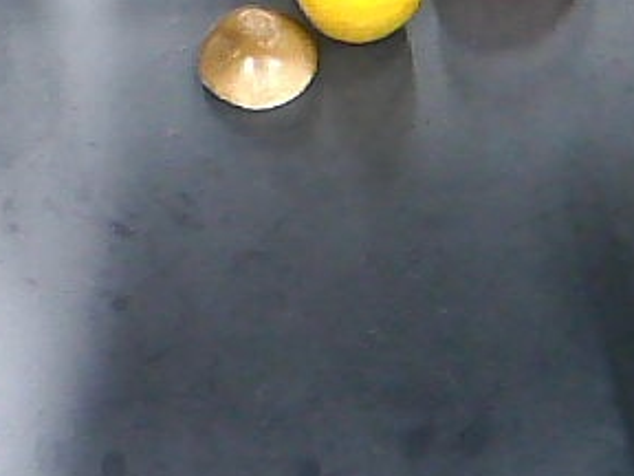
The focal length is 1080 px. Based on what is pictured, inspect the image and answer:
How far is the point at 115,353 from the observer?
0.536 m

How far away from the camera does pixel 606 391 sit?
1.666ft

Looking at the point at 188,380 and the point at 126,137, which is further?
the point at 126,137

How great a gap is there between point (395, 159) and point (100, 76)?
0.188 meters

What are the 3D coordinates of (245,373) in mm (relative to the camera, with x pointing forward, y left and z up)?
(524, 35, -66)

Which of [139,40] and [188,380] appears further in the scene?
[139,40]

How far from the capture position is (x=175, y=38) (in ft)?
2.215

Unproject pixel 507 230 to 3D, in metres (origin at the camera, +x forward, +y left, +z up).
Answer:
(0.570, -0.098, 0.003)

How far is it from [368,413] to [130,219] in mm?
175

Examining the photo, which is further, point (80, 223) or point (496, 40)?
point (496, 40)

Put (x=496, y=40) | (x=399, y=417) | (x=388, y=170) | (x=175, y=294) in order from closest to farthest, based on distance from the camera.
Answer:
1. (x=399, y=417)
2. (x=175, y=294)
3. (x=388, y=170)
4. (x=496, y=40)

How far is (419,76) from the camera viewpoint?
64.4cm

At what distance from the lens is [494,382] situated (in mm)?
515

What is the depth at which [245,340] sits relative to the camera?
53.7 centimetres

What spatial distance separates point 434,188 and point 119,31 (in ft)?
0.747

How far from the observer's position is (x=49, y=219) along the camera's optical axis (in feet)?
1.940

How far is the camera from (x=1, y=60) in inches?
26.38

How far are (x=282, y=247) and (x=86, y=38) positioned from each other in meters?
0.207

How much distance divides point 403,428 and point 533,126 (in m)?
0.204

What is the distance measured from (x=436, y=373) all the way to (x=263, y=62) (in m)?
0.218

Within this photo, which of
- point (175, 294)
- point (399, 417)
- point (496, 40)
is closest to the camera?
point (399, 417)

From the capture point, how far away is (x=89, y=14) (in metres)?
0.692

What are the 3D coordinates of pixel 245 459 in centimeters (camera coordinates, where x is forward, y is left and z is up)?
(49.5, 3.3, -10.2)
